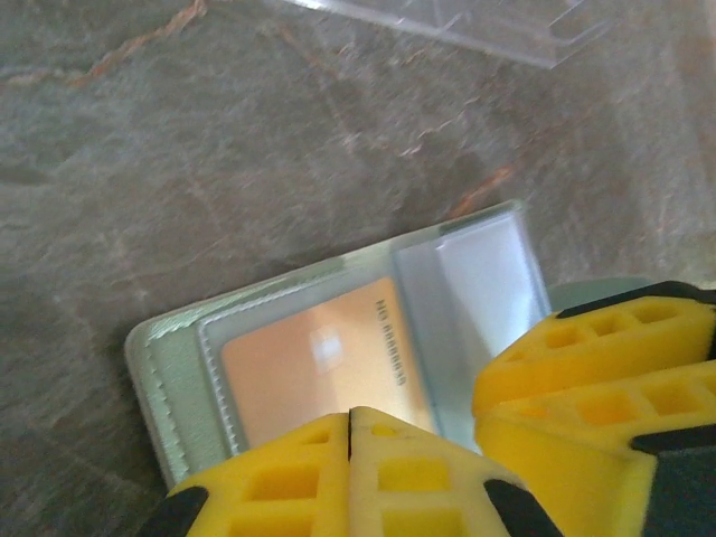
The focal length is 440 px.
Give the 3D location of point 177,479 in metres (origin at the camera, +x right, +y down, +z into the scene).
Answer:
(-0.036, 0.043, 0.089)

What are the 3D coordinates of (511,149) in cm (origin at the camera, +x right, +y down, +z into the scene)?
(7.0, -5.3, 19.4)

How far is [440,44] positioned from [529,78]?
0.226 ft

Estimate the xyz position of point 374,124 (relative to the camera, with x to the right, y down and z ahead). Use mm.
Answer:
(7, -46, 140)

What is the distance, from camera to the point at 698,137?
423 mm

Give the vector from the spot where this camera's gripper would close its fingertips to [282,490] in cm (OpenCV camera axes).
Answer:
(-1.3, 0.1, -2.2)

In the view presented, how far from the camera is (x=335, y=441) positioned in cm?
7.6

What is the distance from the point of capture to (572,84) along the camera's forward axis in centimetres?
24.5

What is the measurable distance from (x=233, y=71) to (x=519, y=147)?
0.452ft

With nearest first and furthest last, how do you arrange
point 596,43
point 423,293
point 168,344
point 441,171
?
1. point 168,344
2. point 423,293
3. point 441,171
4. point 596,43

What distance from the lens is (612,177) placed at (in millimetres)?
268

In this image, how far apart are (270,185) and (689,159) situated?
0.44 metres

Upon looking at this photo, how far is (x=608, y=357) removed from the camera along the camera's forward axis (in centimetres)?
11.3

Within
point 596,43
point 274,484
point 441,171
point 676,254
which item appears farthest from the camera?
point 676,254

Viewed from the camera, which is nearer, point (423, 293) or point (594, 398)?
point (594, 398)

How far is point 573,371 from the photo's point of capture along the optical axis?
11.5 centimetres

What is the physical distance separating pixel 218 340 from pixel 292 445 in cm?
3.5

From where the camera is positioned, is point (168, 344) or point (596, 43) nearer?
point (168, 344)

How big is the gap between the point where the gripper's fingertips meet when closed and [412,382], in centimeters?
3.8

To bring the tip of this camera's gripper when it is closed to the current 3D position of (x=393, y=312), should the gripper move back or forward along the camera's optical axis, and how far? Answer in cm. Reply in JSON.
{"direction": "forward", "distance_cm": 3.3}

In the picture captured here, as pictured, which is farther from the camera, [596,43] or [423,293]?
[596,43]

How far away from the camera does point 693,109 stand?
423 millimetres

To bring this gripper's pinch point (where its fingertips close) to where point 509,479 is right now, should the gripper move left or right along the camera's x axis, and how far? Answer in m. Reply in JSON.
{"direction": "right", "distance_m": 0.021}

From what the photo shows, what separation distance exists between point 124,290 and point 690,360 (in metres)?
0.13

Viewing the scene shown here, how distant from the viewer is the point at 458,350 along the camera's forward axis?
5.54 inches

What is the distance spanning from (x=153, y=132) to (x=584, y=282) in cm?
19.3

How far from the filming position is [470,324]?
0.14 metres
